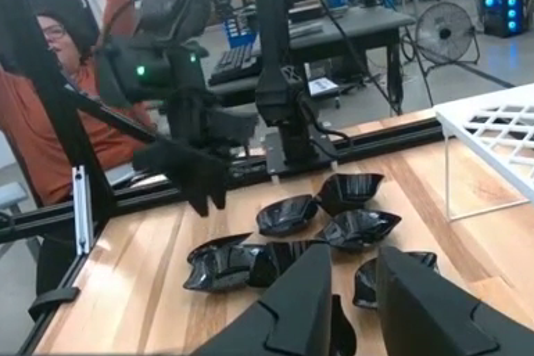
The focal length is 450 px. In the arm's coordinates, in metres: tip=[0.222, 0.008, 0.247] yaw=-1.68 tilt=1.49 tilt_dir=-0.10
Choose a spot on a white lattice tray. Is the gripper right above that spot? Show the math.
White lattice tray: at (527, 122)
Where the gripper would land: below the picture
Offset right in the picture ≈ 0.188 m
Offset up in the picture ≈ 0.334 m
Picture right, in the arm's axes = (cos(yaw), sin(yaw)) = (cos(-1.68), sin(-1.68)) = (-0.109, -0.994)
Picture up, in the arm's axes = (-sin(yaw), cos(yaw)) = (0.994, -0.109)
Move = offset right × picture right + offset up × picture up = 0.188 × (-0.109, -0.994) + 0.334 × (0.994, -0.109) = (0.312, -0.223) m
Target = tip + move = (0.222, 0.008) + (0.312, -0.223) = (0.534, -0.215) m
Length of the move = √(0.312² + (-0.223)²) = 0.384 m
Lined up (within 0.02 m)? 0.384 ≥ 0.02, so no
